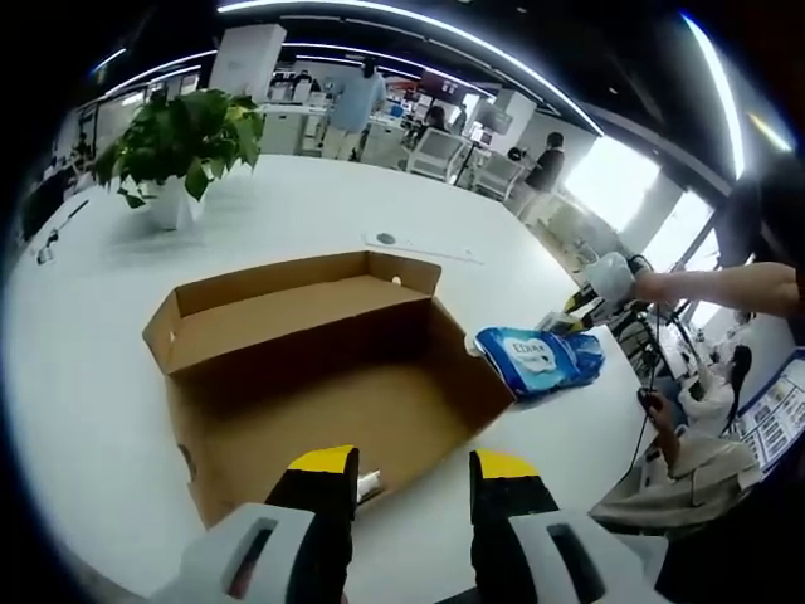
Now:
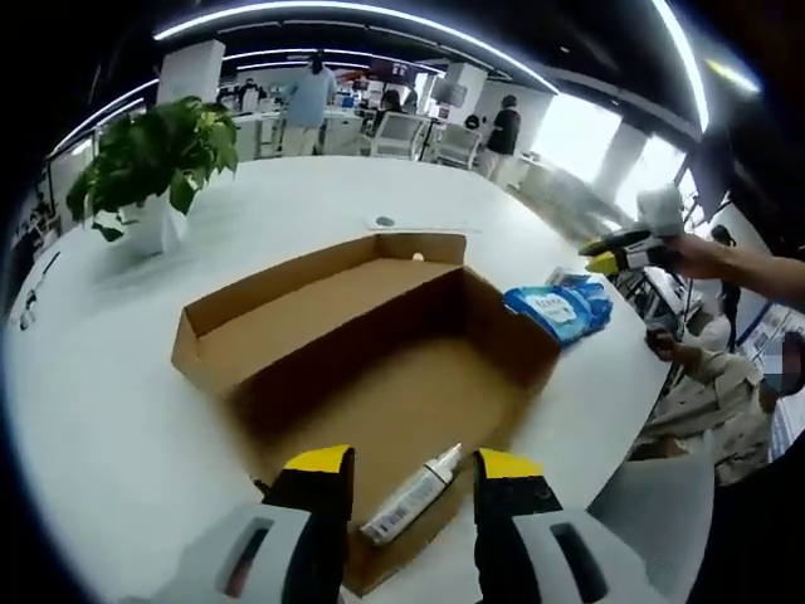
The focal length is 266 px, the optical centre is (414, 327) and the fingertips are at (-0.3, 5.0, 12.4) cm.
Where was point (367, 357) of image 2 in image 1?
[323, 368]
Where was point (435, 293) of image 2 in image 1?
[394, 319]
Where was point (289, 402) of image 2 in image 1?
[240, 393]
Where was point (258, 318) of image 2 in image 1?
[237, 310]
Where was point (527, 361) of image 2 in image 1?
[478, 406]
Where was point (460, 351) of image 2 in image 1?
[417, 381]
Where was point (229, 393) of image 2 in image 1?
[180, 374]
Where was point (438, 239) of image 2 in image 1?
[418, 267]
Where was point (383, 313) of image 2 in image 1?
[340, 328]
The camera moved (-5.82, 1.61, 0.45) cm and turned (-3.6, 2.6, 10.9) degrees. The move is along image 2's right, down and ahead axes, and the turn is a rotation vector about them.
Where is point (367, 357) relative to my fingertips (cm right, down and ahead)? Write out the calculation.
Match in image 1: (323, 368)
Lens distortion: too large to triangulate
Estimated depth ~ 27.2 cm
Right of the camera = (x - centre x) * depth / focal length = (367 - 414) * 27.2 / 266 = -4.8 cm
Down from the camera = (y - centre y) * depth / focal length = (357 - 327) * 27.2 / 266 = 3.1 cm
Offset = (right, down, depth) - fingertips = (-4.8, 3.1, 27.2) - (-0.3, 5.0, 12.4) = (-4.5, -1.9, 14.8) cm
Would closing now pinch that exact spot? no
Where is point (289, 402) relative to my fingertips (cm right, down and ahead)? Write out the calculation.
Match in image 1: (240, 393)
Lens distortion: too large to triangulate
Estimated depth ~ 20.8 cm
Right of the camera ~ -10.9 cm
Down from the camera ~ 6.5 cm
Offset = (right, down, depth) - fingertips = (-10.9, 6.5, 20.8) - (-0.3, 5.0, 12.4) = (-10.6, 1.5, 8.4) cm
Would closing now pinch that exact spot? no
